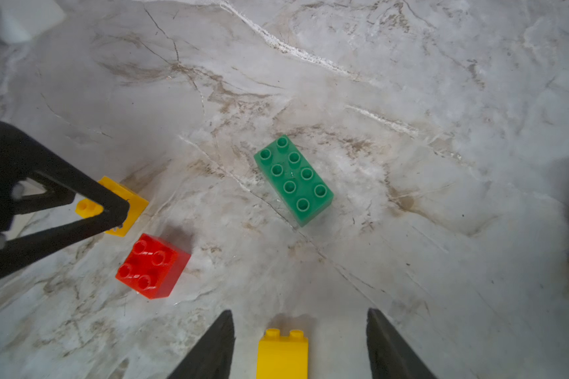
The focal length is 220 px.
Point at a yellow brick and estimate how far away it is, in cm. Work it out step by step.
Location: (283, 352)
Opposite edges: (257, 361), (307, 363)
Apparent size = √((307 - 257)² + (363 - 361)²) = 50 px
Actual size ≈ 3.1 cm
Depth = focal length · actual size / apparent size = 220 · 3.1 / 50 = 13.6 cm
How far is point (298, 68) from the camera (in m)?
0.228
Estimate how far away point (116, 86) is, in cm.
22.7
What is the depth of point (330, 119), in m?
0.208
